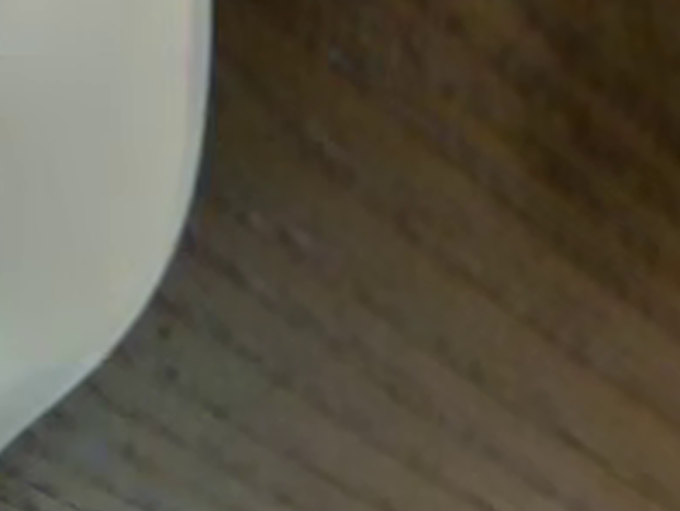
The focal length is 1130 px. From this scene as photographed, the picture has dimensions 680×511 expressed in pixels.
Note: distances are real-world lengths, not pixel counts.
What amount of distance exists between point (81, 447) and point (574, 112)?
1.61 inches

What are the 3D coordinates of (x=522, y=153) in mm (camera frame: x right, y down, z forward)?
(11, -6, 71)

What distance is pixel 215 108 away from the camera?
6.7 centimetres

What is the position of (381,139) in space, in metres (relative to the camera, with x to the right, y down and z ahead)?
(0.002, -0.007, 0.070)

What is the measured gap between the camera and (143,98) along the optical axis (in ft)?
0.209

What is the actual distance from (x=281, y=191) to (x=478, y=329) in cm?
1.8

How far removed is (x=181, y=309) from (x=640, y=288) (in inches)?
1.22

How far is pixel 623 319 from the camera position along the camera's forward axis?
3.14 inches

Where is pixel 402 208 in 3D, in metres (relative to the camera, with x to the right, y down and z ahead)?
(0.004, -0.003, 0.073)

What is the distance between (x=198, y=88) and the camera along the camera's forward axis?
0.065m

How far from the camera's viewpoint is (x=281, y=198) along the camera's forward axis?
2.80 inches

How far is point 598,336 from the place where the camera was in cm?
8.0

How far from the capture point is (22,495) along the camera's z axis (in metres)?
0.082

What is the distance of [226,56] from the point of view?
6.5cm

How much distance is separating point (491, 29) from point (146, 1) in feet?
0.066

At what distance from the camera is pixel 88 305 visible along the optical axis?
0.229 feet
